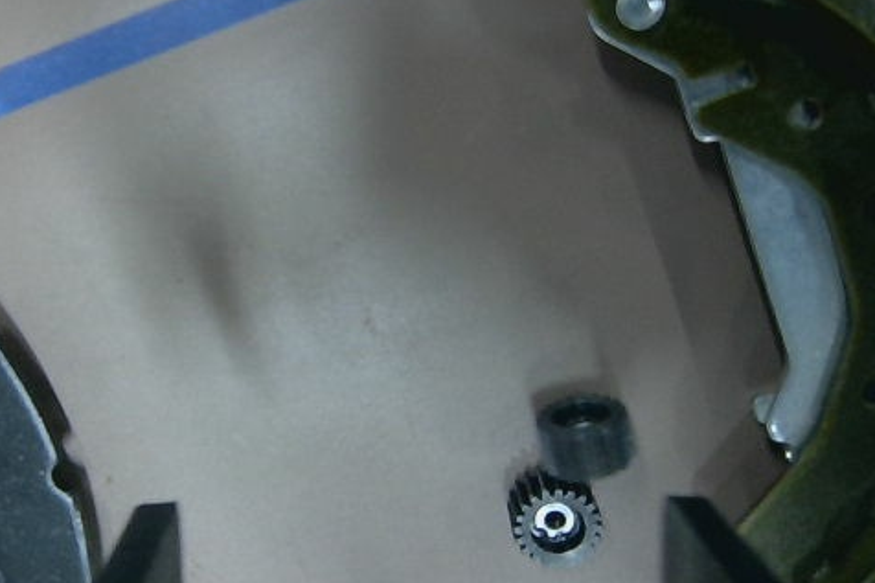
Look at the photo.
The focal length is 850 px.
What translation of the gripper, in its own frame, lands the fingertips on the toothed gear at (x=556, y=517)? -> 3.8 centimetres right, 2.2 centimetres down, 4.8 centimetres forward
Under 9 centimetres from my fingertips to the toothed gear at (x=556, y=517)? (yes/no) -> Yes
